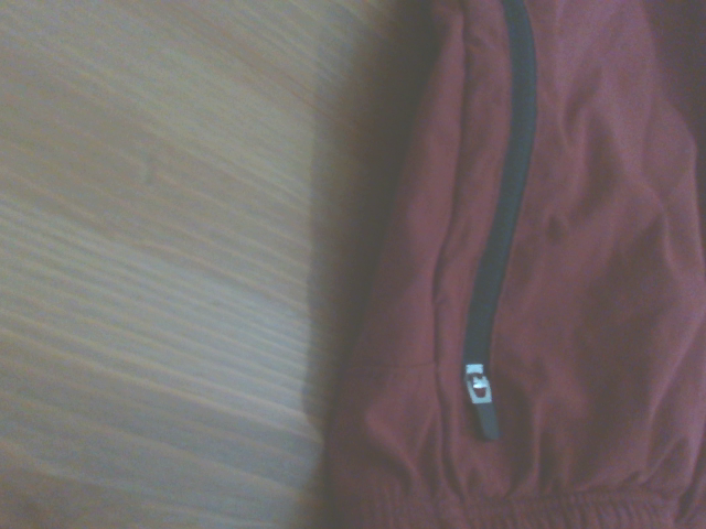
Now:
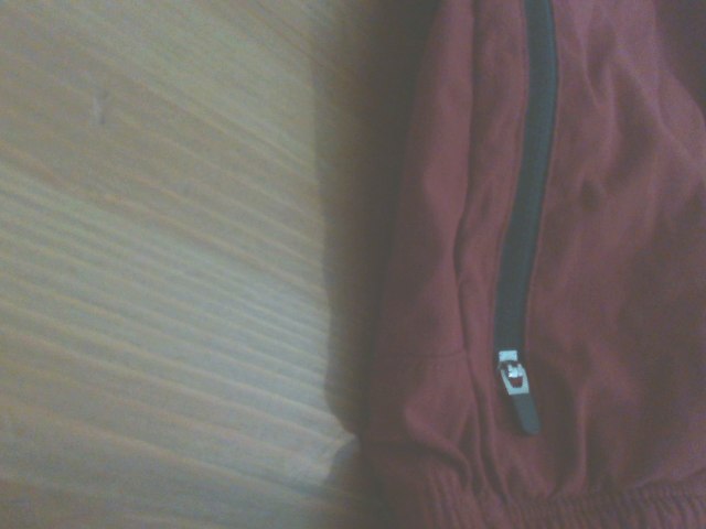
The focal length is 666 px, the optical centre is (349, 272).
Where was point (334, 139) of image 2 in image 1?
[342, 184]
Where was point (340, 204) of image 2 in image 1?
[344, 241]
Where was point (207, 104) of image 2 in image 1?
[233, 159]
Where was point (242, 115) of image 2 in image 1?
[262, 167]
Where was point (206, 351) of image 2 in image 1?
[224, 366]
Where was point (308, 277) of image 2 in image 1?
[313, 304]
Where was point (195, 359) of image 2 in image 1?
[214, 373]
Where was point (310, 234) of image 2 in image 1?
[316, 267]
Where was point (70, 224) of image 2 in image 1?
[117, 262]
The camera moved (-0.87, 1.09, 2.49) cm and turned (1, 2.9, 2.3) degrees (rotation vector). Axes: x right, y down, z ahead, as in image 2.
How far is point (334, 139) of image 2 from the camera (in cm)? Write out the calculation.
Same point in image 1: (342, 184)
Lens distortion: small
Corrected for the turn = (342, 184) rotated by (-1, -2.9, -2.3) degrees = (305, 197)
Shift in y = 197 − 139 = 58 px
Pixels from centre = 197 − 272 = -75 px
Depth = (focal length × move down − pixels from centre × move ahead) ÷ shift = (666 × 1.09 − (-75) × 2.49) ÷ 58 = (725.94 − (-186.75)) ÷ 58 = 912.69 ÷ 58 = 15.7 cm
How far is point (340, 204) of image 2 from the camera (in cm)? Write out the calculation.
Same point in image 1: (344, 241)
Lens distortion: small
Corrected for the turn = (344, 241) rotated by (-1, -2.9, -2.3) degrees = (309, 254)
Shift in y = 254 − 204 = 50 px
Pixels from centre = 254 − 272 = -18 px
Depth = (focal length × move down − pixels from centre × move ahead) ÷ shift = (666 × 1.09 − (-18) × 2.49) ÷ 50 = (725.94 − (-44.82)) ÷ 50 = 770.76 ÷ 50 = 15.4 cm
